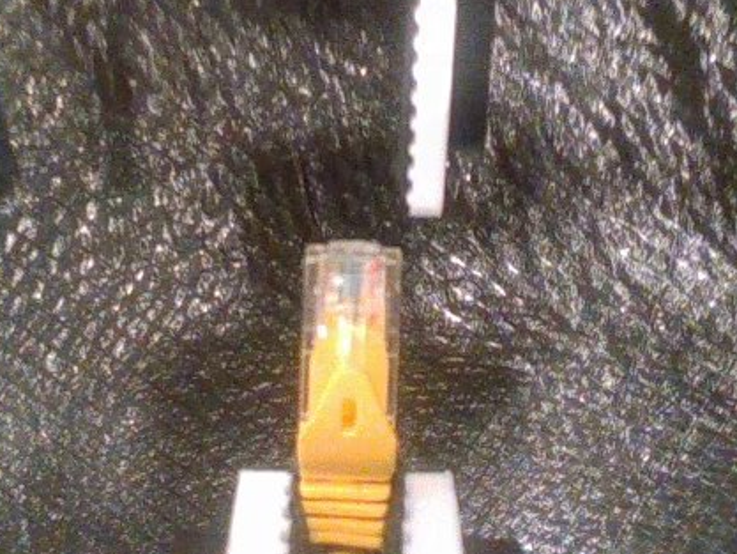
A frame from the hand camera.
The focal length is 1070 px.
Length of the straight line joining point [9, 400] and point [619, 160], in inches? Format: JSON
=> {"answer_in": 9.5}
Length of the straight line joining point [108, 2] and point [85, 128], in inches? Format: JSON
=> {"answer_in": 1.9}
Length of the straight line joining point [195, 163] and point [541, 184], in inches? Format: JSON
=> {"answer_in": 5.1}
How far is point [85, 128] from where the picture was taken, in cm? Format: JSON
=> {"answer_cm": 40.4}
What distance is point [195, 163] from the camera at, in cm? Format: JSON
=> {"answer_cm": 40.2}
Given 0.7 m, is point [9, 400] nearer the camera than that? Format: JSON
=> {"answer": true}
